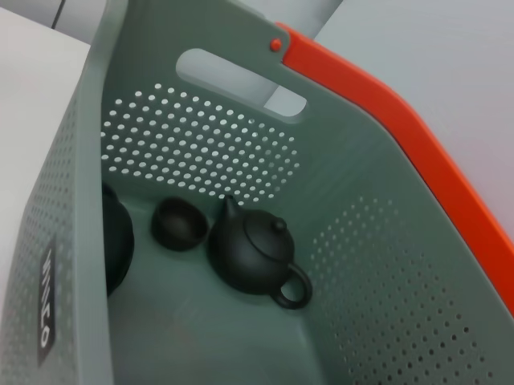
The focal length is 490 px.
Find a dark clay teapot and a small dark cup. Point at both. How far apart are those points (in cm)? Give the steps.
Dark clay teapot: pixel (250, 241), depth ≈ 40.3 cm
Small dark cup: pixel (179, 224), depth ≈ 41.2 cm
Difference across the image ≈ 6.2 cm
Depth difference = 41.2 − 40.3 = 0.9 cm
Distance = √(difference across the image² + depth difference²) = √(6.2² + 0.9²) = 6.3 cm
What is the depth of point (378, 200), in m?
0.394
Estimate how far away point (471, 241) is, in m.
0.329
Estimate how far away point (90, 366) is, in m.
0.140
